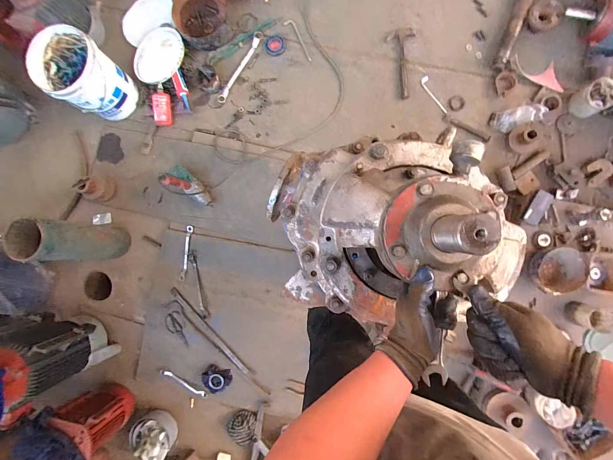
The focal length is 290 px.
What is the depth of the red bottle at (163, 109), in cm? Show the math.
Edge pixels: (159, 87), (164, 126)
Real size across the line of sight ≈ 19.1 cm
Apparent size = √((164 − 159)² + (126 − 87)²) = 39 px
Depth = focal length × real size / apparent size = 290 × 19.1 / 39 = 142.0 cm
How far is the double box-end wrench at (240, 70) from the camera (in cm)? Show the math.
Edge pixels: (261, 32), (219, 103)
Real size across the line of sight ≈ 40.6 cm
Apparent size = √((261 − 219)² + (103 − 32)²) = 82 px
Depth = focal length × real size / apparent size = 290 × 40.6 / 82 = 143.6 cm
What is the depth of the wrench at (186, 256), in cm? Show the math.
Edge pixels: (190, 225), (183, 280)
Real size across the line of sight ≈ 26.6 cm
Apparent size = √((190 − 183)² + (280 − 225)²) = 55 px
Depth = focal length × real size / apparent size = 290 × 26.6 / 55 = 140.3 cm
